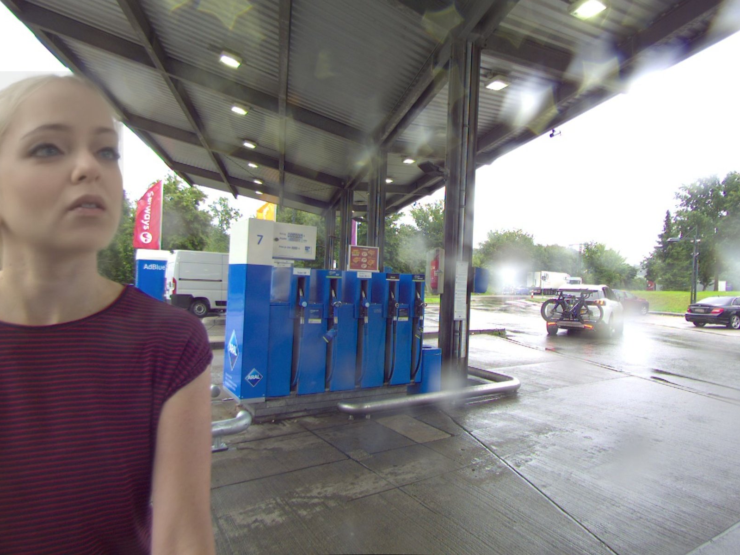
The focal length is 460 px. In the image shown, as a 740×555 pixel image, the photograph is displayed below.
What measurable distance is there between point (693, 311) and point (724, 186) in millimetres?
36822

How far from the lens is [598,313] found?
12.7 metres

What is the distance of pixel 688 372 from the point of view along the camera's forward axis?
7.47 metres

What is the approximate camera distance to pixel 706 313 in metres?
19.1

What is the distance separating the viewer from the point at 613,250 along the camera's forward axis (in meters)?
75.5

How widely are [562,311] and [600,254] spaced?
7295 cm

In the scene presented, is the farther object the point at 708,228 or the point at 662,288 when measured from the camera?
the point at 708,228

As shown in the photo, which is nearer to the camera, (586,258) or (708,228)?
(708,228)

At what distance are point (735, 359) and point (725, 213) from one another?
46.4m

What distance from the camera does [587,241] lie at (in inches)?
2976

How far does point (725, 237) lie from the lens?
41.9 meters

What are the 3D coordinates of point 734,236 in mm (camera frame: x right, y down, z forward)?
(36446, -3735, 41417)

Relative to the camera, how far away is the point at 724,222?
145 ft

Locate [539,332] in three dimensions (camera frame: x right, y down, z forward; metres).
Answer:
(5.53, 1.56, 13.12)

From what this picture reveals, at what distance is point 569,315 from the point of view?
12.5 metres

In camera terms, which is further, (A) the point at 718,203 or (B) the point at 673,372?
(A) the point at 718,203

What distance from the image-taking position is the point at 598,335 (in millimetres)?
12732

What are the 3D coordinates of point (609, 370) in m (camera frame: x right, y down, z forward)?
(4.36, 1.51, 7.46)

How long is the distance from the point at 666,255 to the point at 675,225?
6.86 meters

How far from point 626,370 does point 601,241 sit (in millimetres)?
77847

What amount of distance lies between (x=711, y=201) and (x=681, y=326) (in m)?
39.1

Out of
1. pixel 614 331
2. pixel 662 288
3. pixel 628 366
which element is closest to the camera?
pixel 628 366

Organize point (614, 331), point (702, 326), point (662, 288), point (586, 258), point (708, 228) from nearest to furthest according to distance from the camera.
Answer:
point (614, 331) < point (702, 326) < point (662, 288) < point (708, 228) < point (586, 258)
